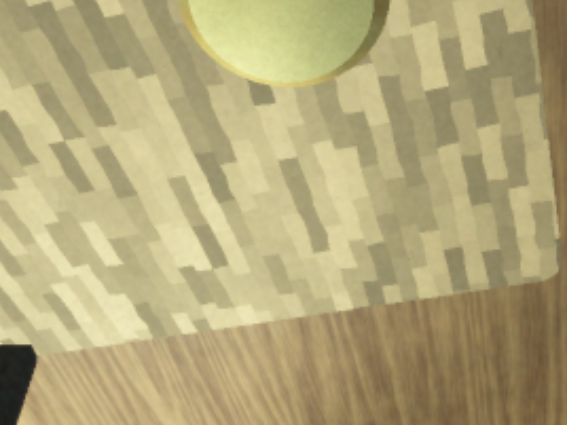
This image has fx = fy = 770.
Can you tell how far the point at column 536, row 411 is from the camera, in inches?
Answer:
19.9 in
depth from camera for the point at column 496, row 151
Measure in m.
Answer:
0.370 m
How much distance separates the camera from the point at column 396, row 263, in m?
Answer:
0.427 m
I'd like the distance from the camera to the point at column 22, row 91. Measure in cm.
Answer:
37.7 cm
